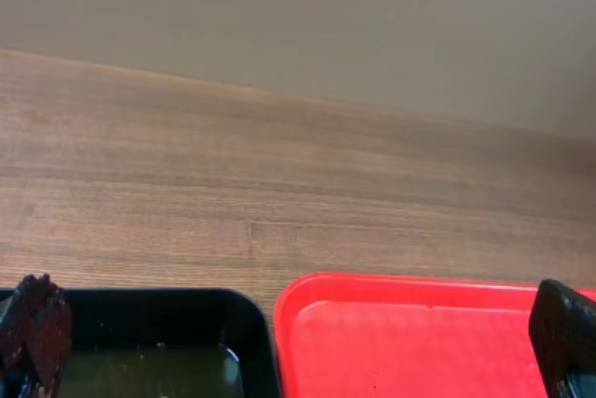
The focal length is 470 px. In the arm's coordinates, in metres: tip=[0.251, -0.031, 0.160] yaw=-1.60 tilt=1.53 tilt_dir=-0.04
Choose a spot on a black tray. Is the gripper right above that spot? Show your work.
Black tray: at (165, 342)
Where the gripper would land: below the picture
Gap right in the picture ≈ -0.035 m
Gap up in the picture ≈ 0.112 m
Picture right, in the arm's axes = (cos(yaw), sin(yaw)) = (cos(-1.60), sin(-1.60)) = (-0.029, -1.000)
Picture up, in the arm's axes = (-sin(yaw), cos(yaw)) = (1.000, -0.029)
Move = gap right × picture right + gap up × picture up = -0.035 × (-0.029, -1.000) + 0.112 × (1.000, -0.029) = (0.113, 0.032) m
Target = tip + move = (0.251, -0.031) + (0.113, 0.032) = (0.364, 0.001) m
Distance to move = √(0.113² + 0.032²) = 0.117 m
Lined up (within 0.02 m)? 0.117 ≥ 0.02, so no
